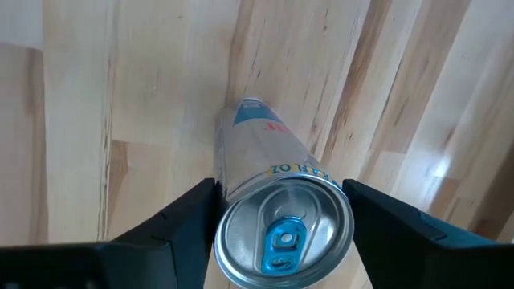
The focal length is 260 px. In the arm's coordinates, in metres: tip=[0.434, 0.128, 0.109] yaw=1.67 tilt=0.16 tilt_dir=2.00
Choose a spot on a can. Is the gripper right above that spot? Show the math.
Can: pixel (284, 232)
Spot straight below the gripper: (287, 190)
Error right in the image ≈ -0.005 m
Error up in the image ≈ -0.004 m
Image right, in the arm's axes = (cos(yaw), sin(yaw)) = (cos(1.67), sin(1.67)) = (-0.099, 0.995)
Image up, in the arm's axes = (-sin(yaw), cos(yaw)) = (-0.995, -0.099)
Move = error right × image right + error up × image up = -0.005 × (-0.099, 0.995) + (-0.004) × (-0.995, -0.099) = (0.004, -0.005) m
Target = tip + move = (0.434, 0.128) + (0.004, -0.005) = (0.438, 0.123) m
Length of the move = √(0.004² + (-0.005)²) = 0.006 m
Lined up (within 0.02 m)? 0.006 < 0.02, so yes
